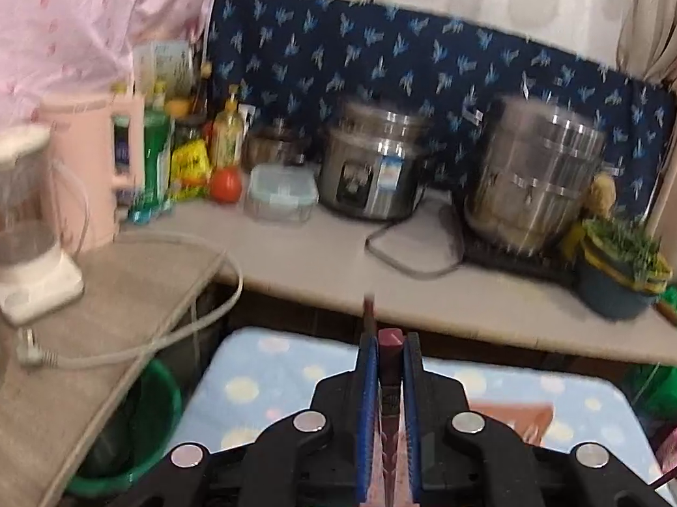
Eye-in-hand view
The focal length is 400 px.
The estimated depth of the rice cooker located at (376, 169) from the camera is 857 mm.
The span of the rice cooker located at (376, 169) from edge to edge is 221 mm.
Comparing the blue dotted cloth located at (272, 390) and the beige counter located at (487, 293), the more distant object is the beige counter.
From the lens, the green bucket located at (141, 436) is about 559 mm away.
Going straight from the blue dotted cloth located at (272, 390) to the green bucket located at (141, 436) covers 339 mm.
